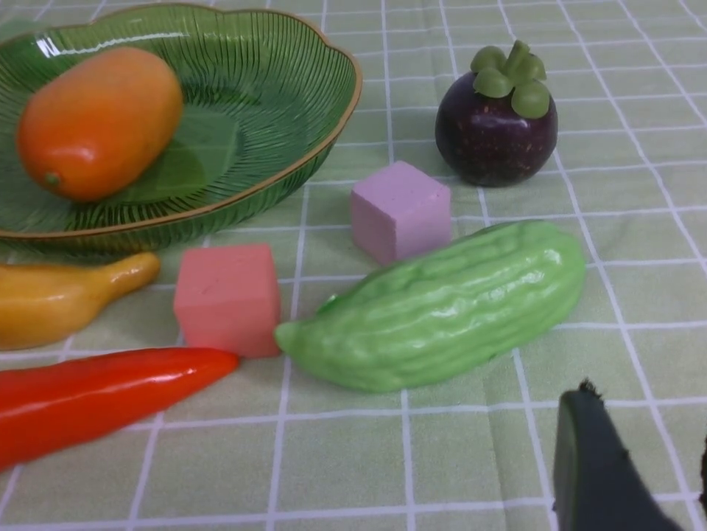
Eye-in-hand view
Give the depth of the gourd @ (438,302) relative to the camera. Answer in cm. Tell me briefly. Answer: About 24.5 cm from the camera.
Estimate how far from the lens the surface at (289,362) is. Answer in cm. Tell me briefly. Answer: 28.7 cm.
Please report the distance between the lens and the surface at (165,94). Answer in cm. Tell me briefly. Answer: Roughly 38.4 cm.
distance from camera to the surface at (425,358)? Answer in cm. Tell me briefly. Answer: Somewhere near 24.9 cm.
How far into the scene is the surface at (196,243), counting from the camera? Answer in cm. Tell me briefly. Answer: 34.8 cm from the camera.
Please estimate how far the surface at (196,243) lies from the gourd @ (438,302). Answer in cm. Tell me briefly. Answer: Around 15.4 cm, point to point.
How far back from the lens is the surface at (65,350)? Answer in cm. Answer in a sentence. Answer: The camera is 30.5 cm from the surface at (65,350).
